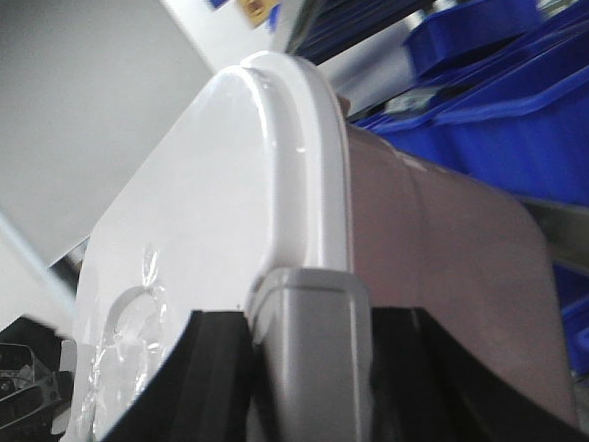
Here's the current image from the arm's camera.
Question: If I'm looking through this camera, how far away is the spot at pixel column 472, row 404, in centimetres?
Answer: 7.8

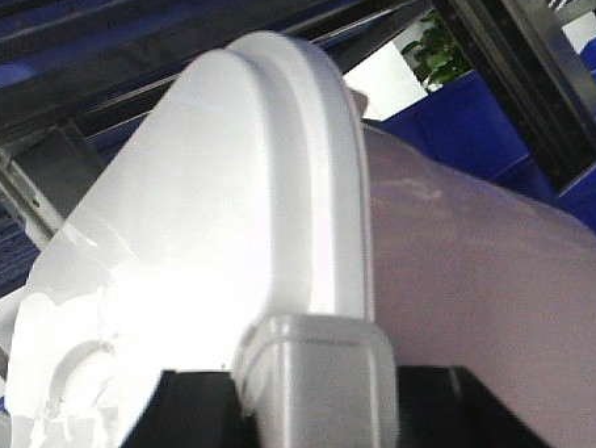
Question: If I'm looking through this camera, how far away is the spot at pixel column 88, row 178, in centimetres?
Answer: 47.3

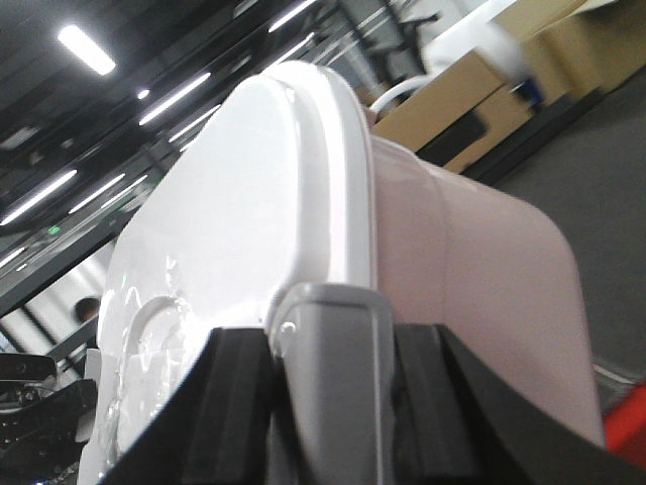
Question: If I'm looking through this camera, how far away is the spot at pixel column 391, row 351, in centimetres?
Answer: 10.0

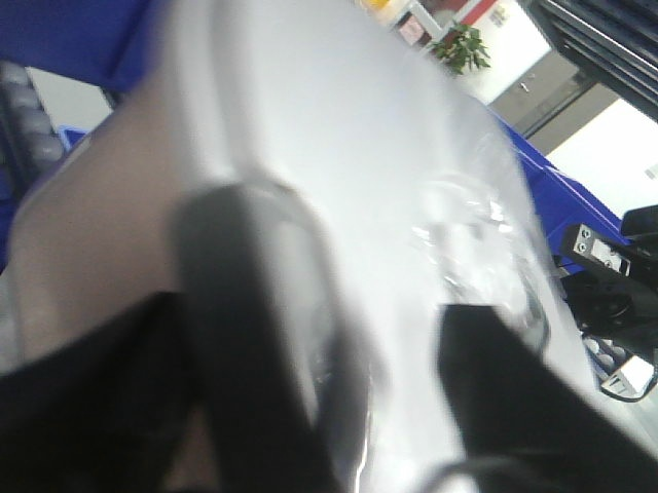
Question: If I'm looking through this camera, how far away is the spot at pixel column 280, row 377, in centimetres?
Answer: 9.7

